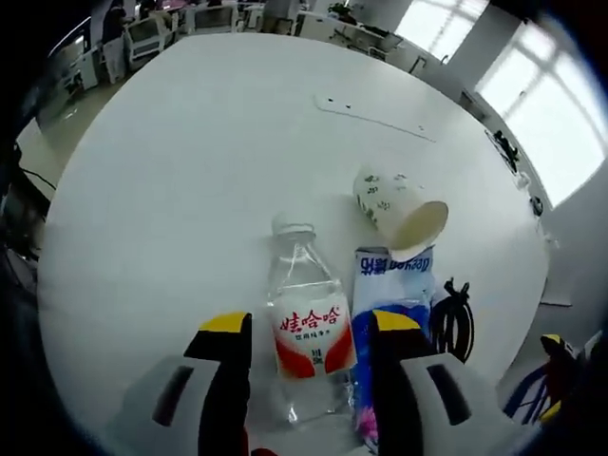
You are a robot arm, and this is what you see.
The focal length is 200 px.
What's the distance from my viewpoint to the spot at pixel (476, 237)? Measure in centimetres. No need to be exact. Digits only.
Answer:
28
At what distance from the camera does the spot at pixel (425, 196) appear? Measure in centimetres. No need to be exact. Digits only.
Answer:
13
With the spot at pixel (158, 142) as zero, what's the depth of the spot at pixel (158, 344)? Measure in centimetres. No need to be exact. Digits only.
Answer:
-8
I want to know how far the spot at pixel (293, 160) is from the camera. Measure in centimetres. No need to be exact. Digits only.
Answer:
22
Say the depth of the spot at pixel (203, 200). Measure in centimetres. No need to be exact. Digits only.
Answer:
18
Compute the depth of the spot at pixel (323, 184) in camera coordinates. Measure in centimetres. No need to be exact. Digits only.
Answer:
22
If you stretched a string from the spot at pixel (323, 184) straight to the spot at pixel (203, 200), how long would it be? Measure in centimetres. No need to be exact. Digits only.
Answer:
13
